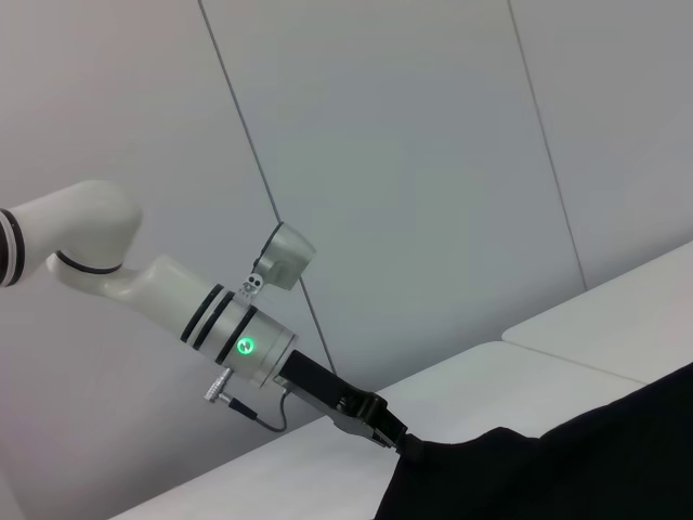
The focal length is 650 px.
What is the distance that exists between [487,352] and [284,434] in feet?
0.869

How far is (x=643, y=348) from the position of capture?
67.8 cm

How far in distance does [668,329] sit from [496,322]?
0.820 feet

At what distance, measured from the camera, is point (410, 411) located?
71.5 cm

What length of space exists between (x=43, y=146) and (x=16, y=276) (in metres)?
0.315

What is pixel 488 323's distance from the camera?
2.978 feet

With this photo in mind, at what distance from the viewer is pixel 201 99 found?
774mm

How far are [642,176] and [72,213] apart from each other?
774 mm

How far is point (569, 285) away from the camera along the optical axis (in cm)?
93.6

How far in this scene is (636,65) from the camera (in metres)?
0.921

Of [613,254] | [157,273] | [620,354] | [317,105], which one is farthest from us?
[613,254]

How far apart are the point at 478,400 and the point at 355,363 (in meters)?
0.216

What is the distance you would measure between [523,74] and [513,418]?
47.9 centimetres

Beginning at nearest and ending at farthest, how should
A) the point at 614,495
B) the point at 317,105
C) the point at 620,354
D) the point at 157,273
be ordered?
1. the point at 614,495
2. the point at 157,273
3. the point at 620,354
4. the point at 317,105

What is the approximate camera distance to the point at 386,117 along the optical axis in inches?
32.91

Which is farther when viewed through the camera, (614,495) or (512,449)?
(512,449)

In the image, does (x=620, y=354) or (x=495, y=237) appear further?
(x=495, y=237)

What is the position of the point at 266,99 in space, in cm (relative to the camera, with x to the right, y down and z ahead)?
(-10.4, -19.7, 79.4)

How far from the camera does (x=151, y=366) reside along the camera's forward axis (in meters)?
0.790

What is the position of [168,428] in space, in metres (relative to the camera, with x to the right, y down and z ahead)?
(-0.224, 0.202, 0.802)

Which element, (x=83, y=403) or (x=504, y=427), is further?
(x=83, y=403)

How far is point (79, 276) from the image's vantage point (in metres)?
0.527

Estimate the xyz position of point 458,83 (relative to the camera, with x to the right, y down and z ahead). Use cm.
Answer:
(13.8, -23.2, 85.6)
